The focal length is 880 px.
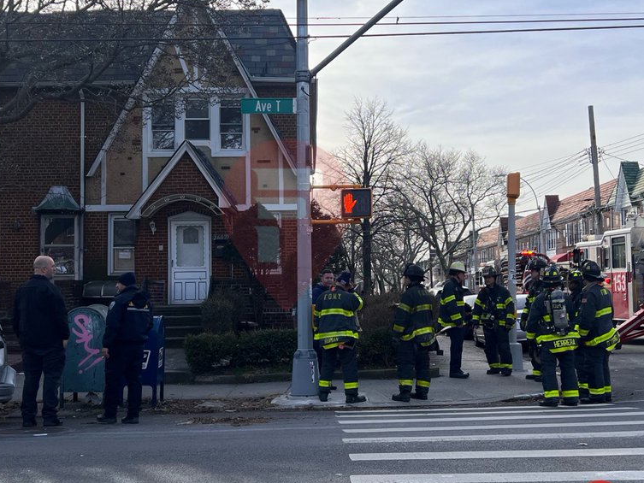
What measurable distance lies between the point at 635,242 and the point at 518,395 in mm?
9803

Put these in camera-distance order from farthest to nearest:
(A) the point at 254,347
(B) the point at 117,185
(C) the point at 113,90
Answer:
(B) the point at 117,185 > (C) the point at 113,90 > (A) the point at 254,347

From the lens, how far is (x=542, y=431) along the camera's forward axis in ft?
29.6

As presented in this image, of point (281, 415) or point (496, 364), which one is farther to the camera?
point (496, 364)

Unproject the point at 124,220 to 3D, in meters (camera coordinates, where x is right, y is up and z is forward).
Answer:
(-5.14, 0.53, 22.57)

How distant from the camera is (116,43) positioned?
1714cm

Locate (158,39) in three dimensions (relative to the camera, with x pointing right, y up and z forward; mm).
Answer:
(-3285, 4057, 17419)

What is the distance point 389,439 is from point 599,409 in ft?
11.9

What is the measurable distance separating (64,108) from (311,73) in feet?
39.8

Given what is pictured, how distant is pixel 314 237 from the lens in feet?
79.1

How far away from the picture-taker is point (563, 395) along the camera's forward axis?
454 inches

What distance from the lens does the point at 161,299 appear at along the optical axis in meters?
22.2

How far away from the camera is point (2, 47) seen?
55.0 ft

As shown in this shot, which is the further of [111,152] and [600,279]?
[111,152]

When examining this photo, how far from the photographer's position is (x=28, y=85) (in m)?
17.5

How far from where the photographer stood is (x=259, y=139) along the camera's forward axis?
76.1ft

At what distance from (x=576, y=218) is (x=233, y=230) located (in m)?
47.3

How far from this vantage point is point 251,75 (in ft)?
76.1

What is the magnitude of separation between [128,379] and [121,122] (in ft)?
40.8

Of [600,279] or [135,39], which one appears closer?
[600,279]

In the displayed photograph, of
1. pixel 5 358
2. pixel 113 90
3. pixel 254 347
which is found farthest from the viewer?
pixel 113 90

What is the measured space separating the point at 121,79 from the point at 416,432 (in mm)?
15303

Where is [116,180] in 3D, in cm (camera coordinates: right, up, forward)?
(-538, 159, 2274)
